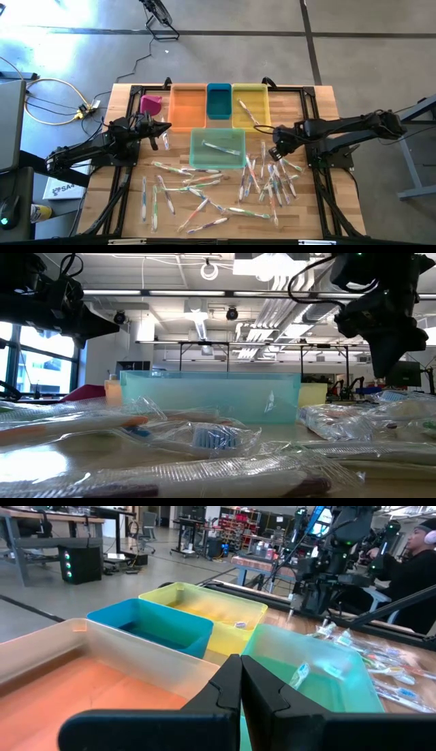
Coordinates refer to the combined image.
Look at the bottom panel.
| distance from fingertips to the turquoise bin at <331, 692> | 354 mm |
